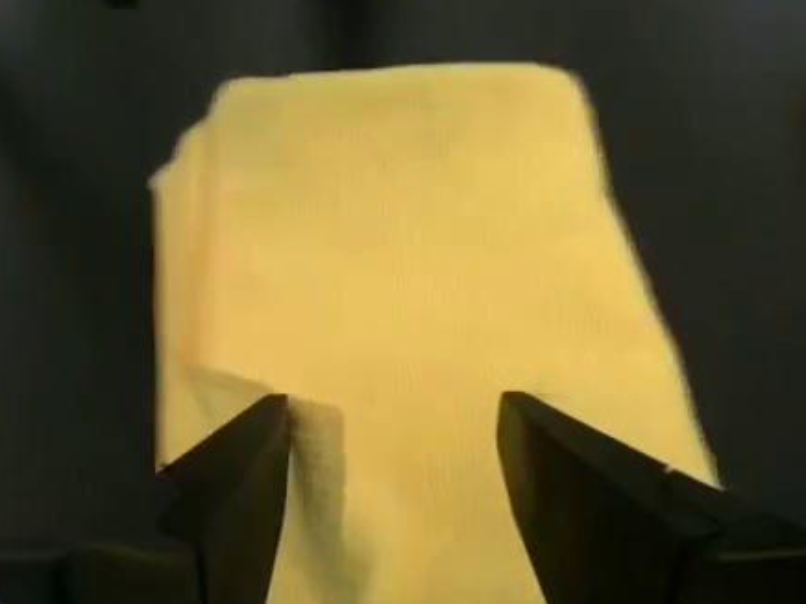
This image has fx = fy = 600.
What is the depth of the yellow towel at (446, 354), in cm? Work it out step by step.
True span ~ 16.0 cm
Edge pixels: (161, 361), (673, 350)
Apparent span = sqrt((673 - 161)**2 + (361 - 350)**2) = 512 px
Distance = focal length * true span / apparent span = 600 * 16.0 / 512 = 18.8 cm
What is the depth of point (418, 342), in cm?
19.0
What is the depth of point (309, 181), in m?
0.223
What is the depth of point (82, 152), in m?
0.245
